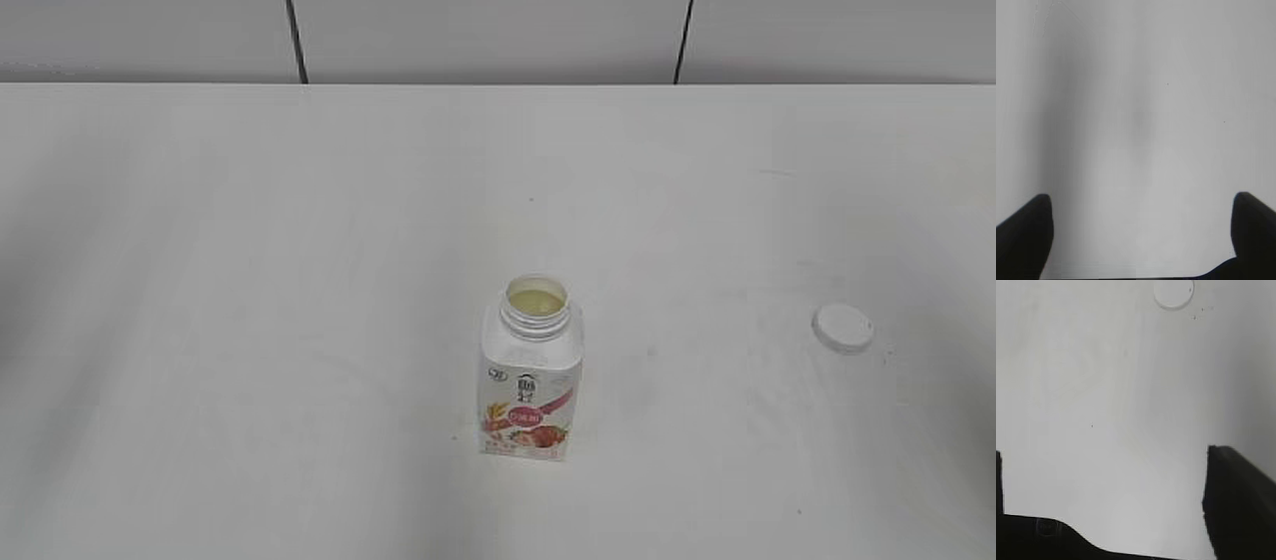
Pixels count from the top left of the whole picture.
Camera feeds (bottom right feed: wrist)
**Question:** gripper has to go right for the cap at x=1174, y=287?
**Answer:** yes

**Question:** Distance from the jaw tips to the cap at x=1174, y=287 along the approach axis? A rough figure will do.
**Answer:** 0.31 m

